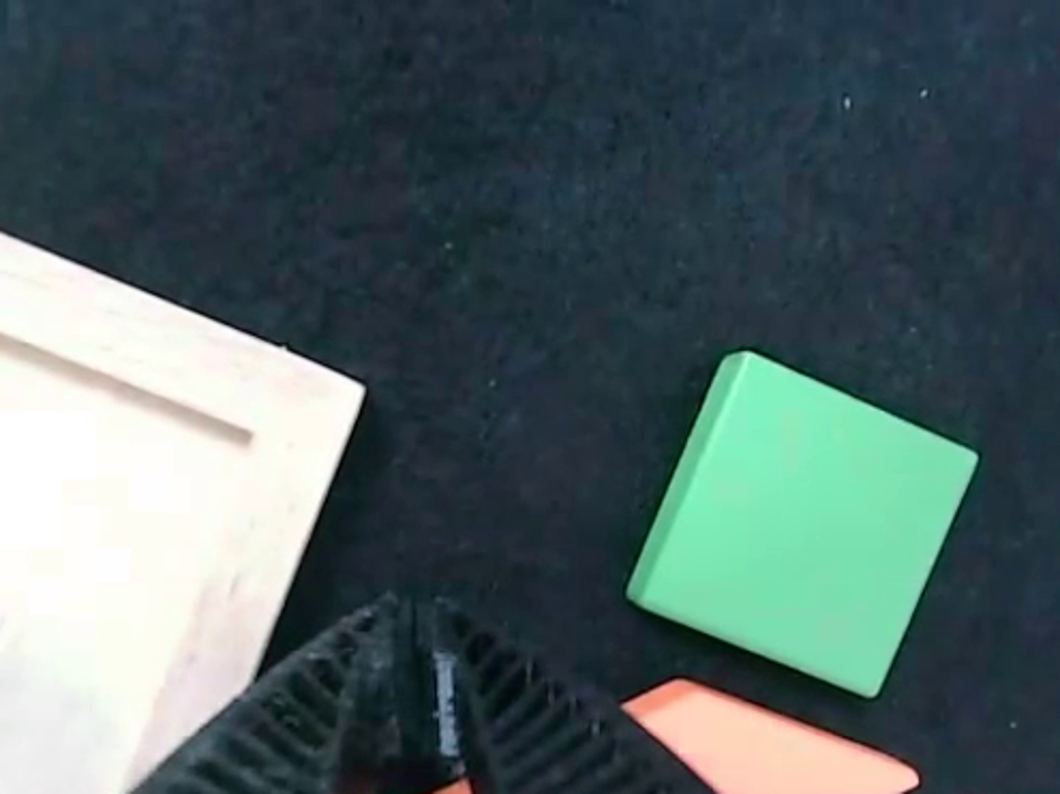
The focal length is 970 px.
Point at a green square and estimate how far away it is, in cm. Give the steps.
Pixel: (810, 504)
Edge pixels: (677, 471), (925, 577)
Apparent size = √((925 − 677)² + (577 − 471)²) = 270 px
Real size ≈ 3.6 cm
Distance from the camera = focal length × real size / apparent size = 970 × 3.6 / 270 = 12.9 cm
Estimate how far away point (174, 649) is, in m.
0.125
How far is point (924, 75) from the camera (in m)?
0.134
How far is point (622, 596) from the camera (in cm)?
13.4
